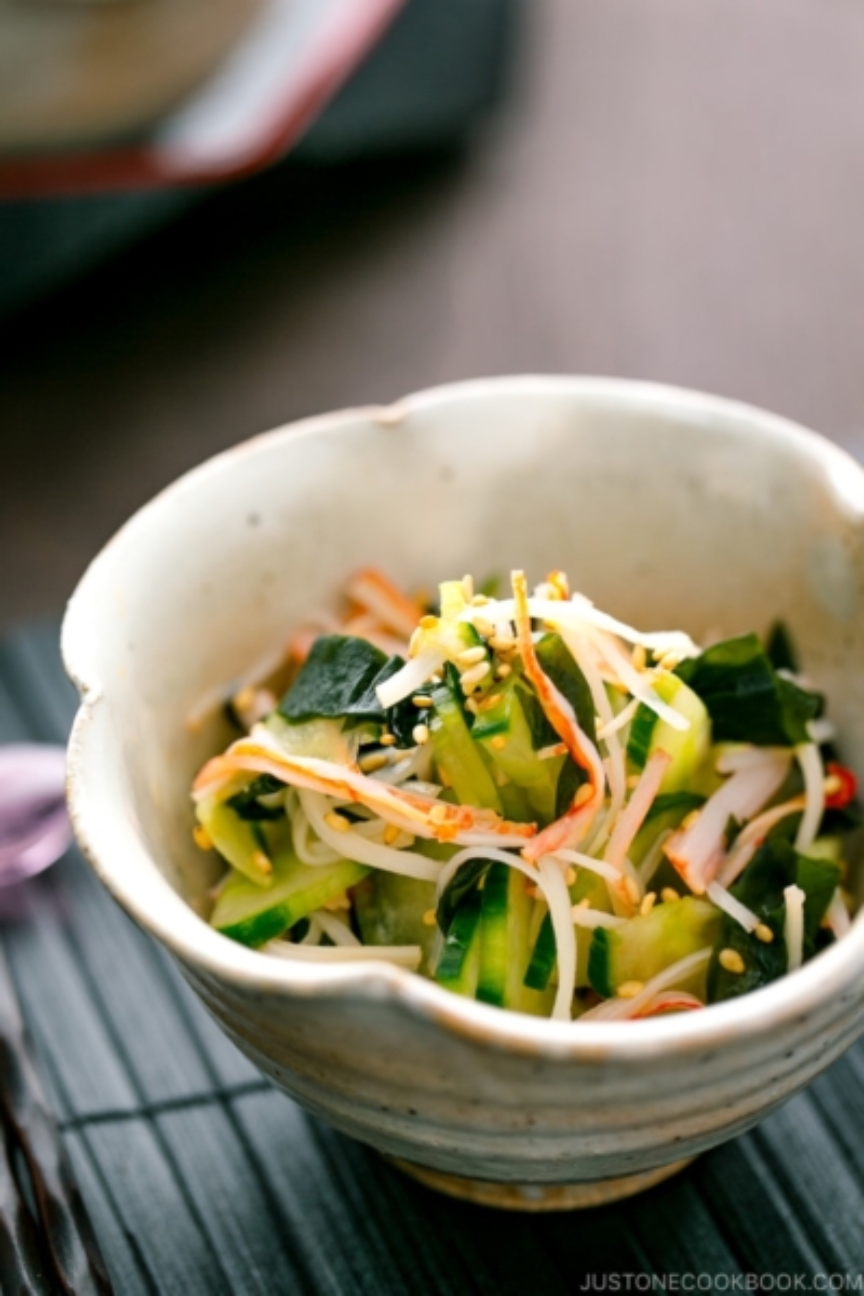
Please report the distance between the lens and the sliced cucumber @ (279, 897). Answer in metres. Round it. It's about 0.28 m away.
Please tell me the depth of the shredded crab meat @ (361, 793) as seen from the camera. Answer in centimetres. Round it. The depth is 27 cm.
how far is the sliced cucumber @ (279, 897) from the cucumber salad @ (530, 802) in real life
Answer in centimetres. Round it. Approximately 4 cm.
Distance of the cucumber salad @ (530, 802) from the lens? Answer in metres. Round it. Approximately 0.28 m.
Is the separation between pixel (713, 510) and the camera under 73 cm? Yes
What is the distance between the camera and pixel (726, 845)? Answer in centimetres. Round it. Its depth is about 29 cm.
